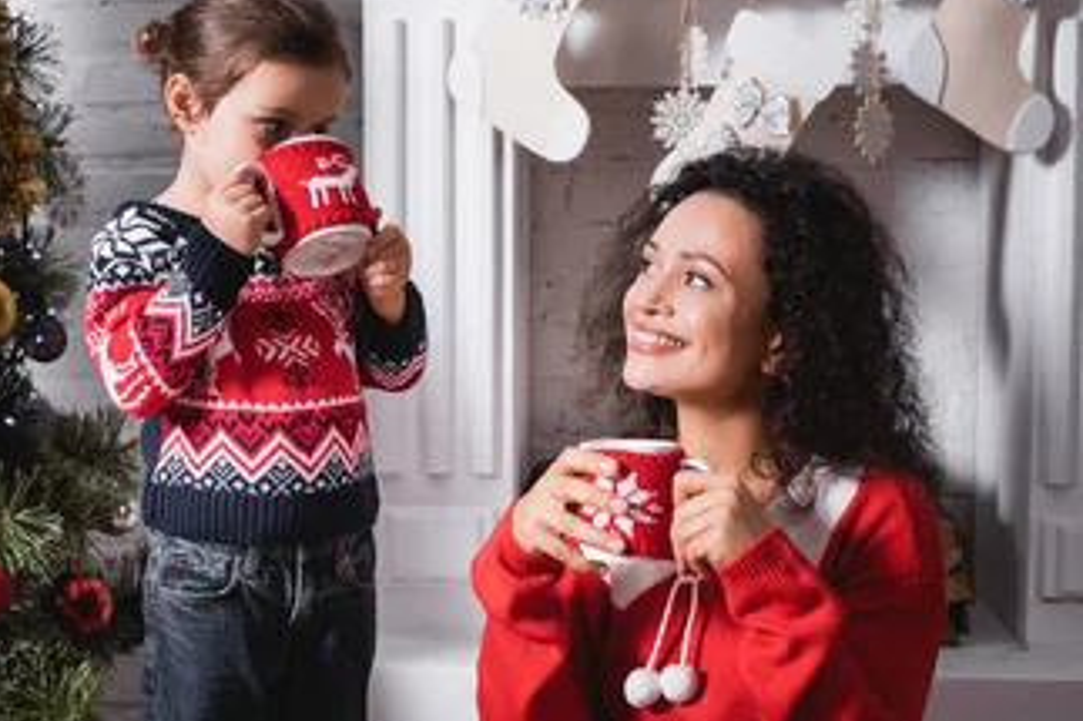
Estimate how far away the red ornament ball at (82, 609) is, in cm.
217.0
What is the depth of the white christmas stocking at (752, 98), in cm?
253.5
